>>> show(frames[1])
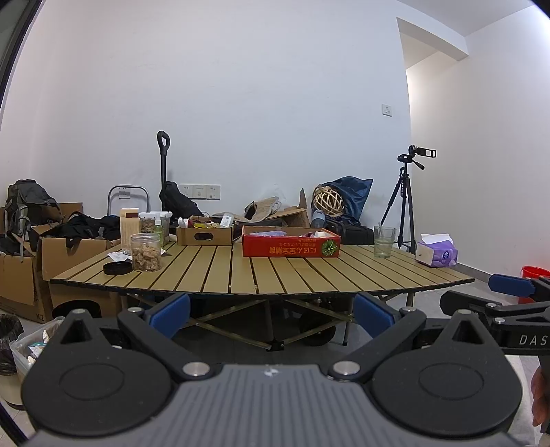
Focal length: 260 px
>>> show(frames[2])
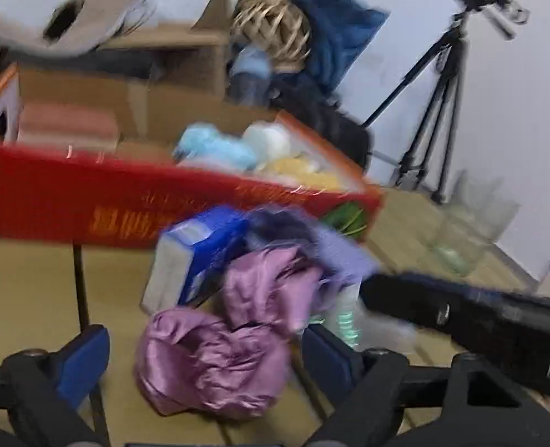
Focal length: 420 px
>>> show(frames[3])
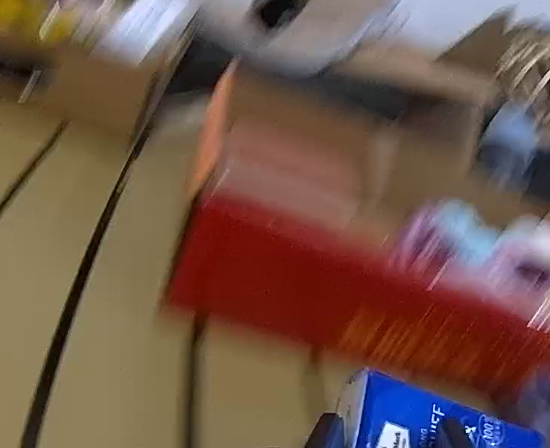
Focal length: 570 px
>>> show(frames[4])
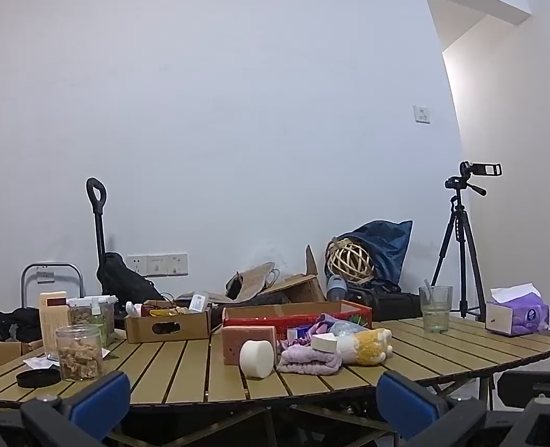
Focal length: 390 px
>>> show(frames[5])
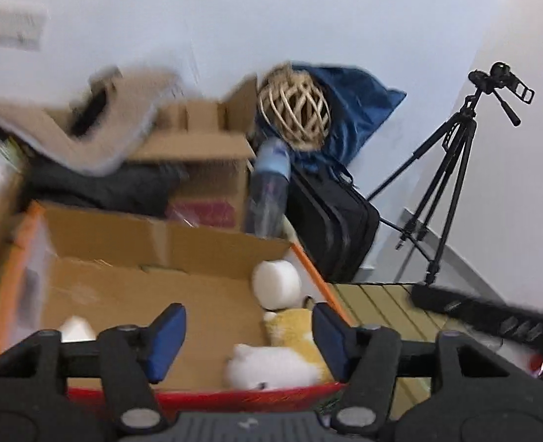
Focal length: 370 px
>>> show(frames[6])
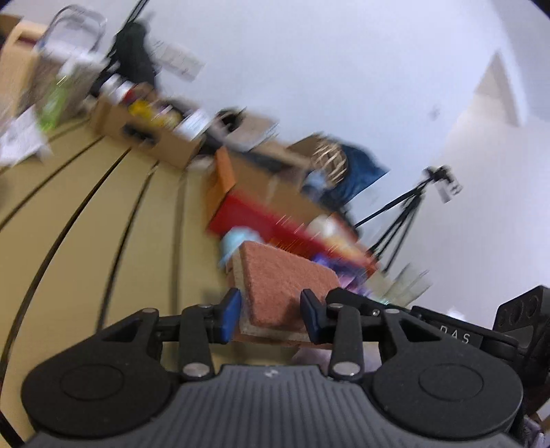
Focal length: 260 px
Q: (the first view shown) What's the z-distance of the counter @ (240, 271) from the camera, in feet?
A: 2.2
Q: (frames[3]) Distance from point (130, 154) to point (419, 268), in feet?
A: 0.8
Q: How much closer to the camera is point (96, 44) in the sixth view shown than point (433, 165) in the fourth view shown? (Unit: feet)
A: 3.9
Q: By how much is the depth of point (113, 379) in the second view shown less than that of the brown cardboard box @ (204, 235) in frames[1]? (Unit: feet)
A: 2.5
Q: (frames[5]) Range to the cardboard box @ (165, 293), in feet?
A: 1.3
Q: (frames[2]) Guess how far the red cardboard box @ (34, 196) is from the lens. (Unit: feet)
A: 0.7
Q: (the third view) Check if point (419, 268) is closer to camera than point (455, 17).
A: yes
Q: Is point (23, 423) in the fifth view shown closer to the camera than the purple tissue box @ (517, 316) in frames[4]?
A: yes
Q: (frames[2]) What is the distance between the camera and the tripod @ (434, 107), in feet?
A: 3.5
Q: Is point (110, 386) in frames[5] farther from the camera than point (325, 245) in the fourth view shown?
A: no
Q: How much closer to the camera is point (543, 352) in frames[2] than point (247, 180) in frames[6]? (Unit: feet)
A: 1.5
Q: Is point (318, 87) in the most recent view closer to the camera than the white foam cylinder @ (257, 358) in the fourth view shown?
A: no
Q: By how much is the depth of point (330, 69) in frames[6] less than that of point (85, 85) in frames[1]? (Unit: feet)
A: 1.0
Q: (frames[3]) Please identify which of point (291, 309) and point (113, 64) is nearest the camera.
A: point (291, 309)
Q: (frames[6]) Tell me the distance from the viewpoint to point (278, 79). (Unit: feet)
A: 3.1
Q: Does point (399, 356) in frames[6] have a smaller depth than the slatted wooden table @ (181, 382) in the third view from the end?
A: yes
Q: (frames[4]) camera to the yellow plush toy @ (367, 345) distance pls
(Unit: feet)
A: 2.0
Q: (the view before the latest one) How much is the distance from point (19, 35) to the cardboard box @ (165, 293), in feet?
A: 2.4
